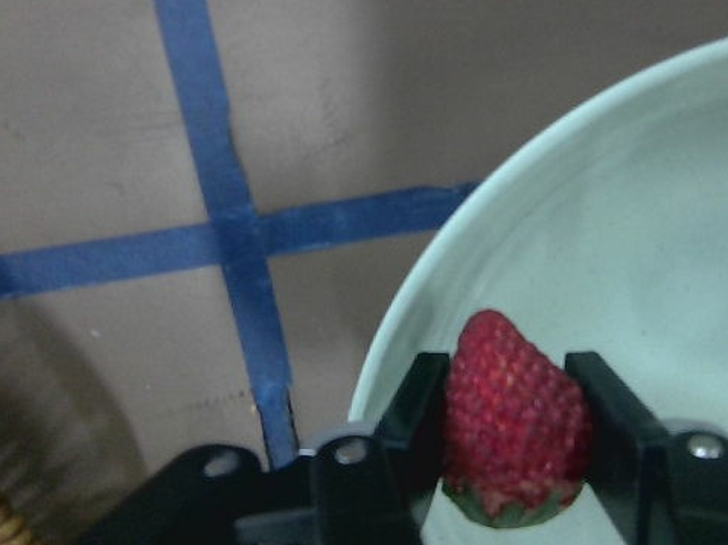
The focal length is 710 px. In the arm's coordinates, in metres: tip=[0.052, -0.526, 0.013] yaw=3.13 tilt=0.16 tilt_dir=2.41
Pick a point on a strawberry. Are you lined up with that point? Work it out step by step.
Strawberry: pixel (518, 416)
Where the gripper would land: (510, 388)
Gap right in the picture ≈ -0.003 m
Gap up in the picture ≈ 0.014 m (as if seen from straight overhead; perspective puts the point's pixel below the landing spot)
Picture right, in the arm's axes = (cos(yaw), sin(yaw)) = (cos(3.13), sin(3.13)) = (-1.000, 0.012)
Picture up, in the arm's axes = (-sin(yaw), cos(yaw)) = (-0.012, -1.000)
Move = gap right × picture right + gap up × picture up = -0.003 × (-1.000, 0.012) + 0.014 × (-0.012, -1.000) = (0.003, -0.014) m
New position = tip + move = (0.052, -0.526) + (0.003, -0.014) = (0.055, -0.540) m
Distance to move = √(0.003² + (-0.014)²) = 0.014 m
Lined up (within 0.02 m)? 0.014 < 0.02, so yes
